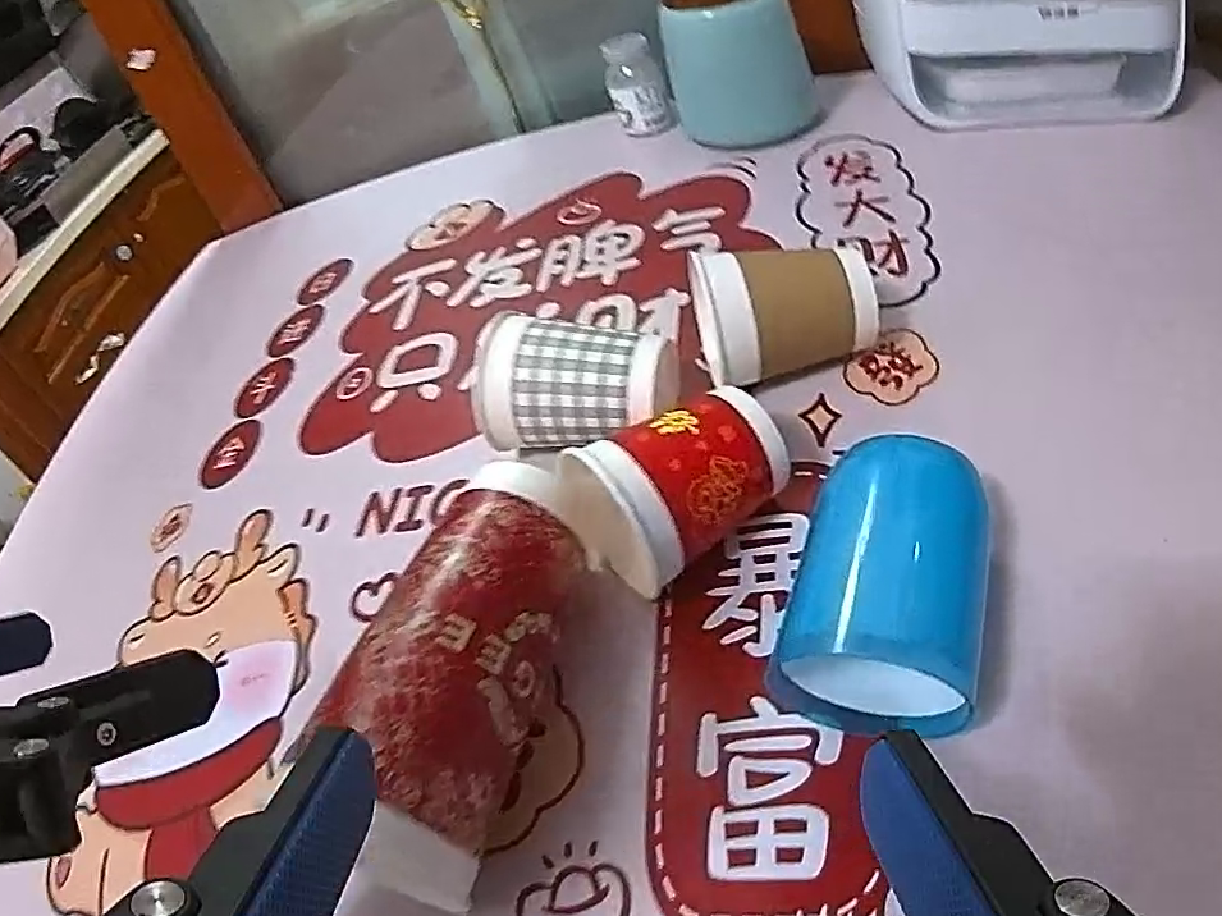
If the camera's view of one object were obstructed by the other after lining them up, which would be getting obstructed, the teal jar or the red paper cup seen at (x=657, y=493)?
=> The teal jar
When painting this scene from back to front, would the teal jar be painted after the red paper cup seen at (x=657, y=493)?
=> No
From the camera's view, the space between the red paper cup seen at (x=657, y=493) and the blue plastic cup seen at (x=877, y=644) lies on which side of the red paper cup seen at (x=657, y=493), right or left?
=> Right
If the goal is to get the blue plastic cup seen at (x=877, y=644) nearer the photo's vertical midline, should I tap its left or right side?
=> Right
